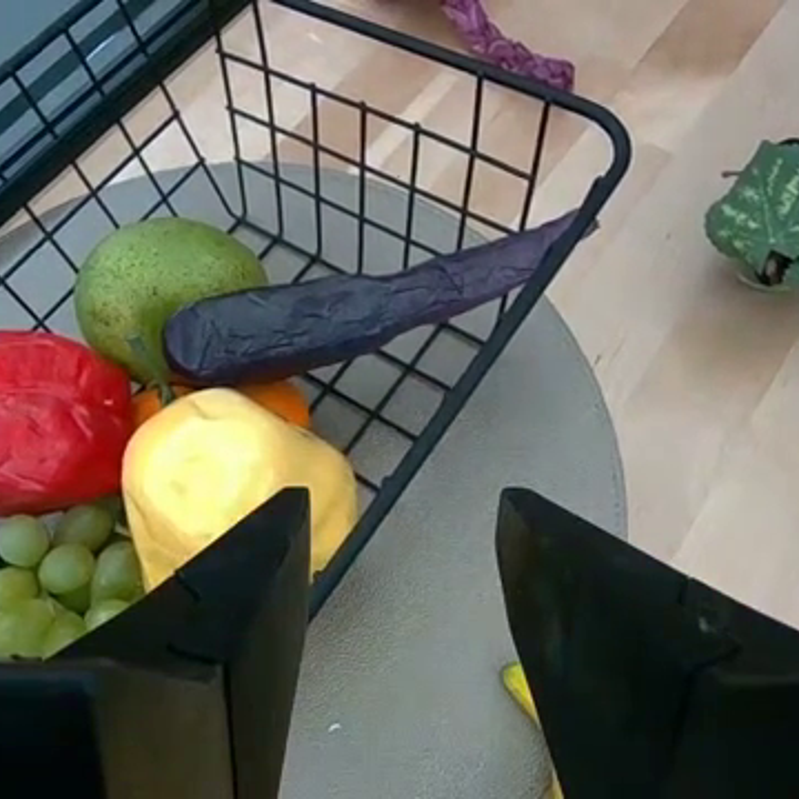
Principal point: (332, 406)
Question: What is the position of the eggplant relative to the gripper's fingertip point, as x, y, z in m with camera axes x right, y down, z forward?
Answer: [0.005, -0.056, 0.167]

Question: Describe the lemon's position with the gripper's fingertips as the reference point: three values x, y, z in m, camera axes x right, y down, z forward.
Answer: [-0.040, -0.001, 0.094]

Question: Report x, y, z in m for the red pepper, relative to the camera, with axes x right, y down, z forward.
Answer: [-0.112, 0.004, 0.253]

